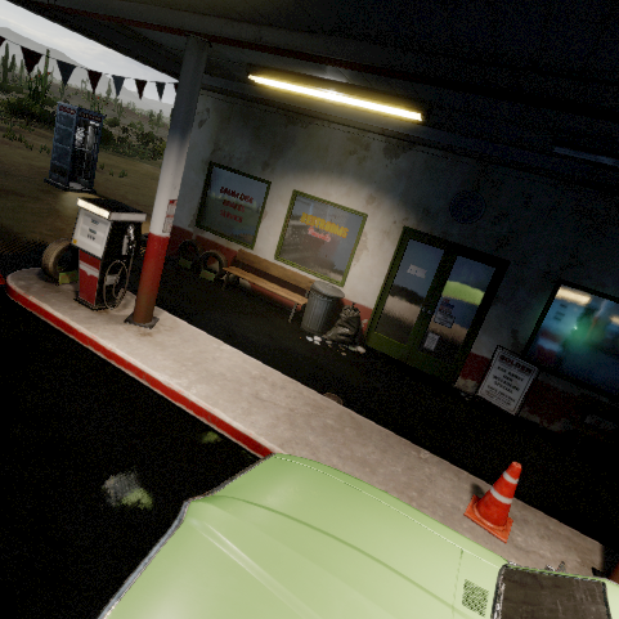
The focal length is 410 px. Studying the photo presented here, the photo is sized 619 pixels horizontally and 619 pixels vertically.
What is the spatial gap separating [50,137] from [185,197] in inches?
940

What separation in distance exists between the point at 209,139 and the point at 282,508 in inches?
342

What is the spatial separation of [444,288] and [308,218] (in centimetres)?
313

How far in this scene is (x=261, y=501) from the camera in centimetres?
276

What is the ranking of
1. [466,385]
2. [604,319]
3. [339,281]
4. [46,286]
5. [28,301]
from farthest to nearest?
[339,281] > [466,385] > [604,319] > [46,286] > [28,301]

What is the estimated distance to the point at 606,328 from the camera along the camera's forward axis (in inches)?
271

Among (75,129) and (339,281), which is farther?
(75,129)

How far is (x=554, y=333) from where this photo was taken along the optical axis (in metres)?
7.20

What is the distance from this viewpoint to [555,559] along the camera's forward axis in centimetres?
421

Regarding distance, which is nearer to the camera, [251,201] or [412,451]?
[412,451]

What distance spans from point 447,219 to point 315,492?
19.6ft

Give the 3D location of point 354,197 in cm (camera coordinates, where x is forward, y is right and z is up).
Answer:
(814, 89, 226)

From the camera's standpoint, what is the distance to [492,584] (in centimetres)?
261

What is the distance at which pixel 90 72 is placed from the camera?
6774 millimetres

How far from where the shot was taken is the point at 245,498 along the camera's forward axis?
2.77m

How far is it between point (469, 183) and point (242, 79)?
4871 millimetres

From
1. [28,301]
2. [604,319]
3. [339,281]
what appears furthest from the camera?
[339,281]

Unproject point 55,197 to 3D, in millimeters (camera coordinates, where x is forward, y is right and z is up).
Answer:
(12272, -7785, 3465)

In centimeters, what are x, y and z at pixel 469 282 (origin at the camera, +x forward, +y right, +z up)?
(765, 293, 52)

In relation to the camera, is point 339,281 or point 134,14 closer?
point 134,14

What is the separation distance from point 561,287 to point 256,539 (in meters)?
6.68

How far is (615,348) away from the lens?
22.5 feet

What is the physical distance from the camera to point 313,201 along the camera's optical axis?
337 inches
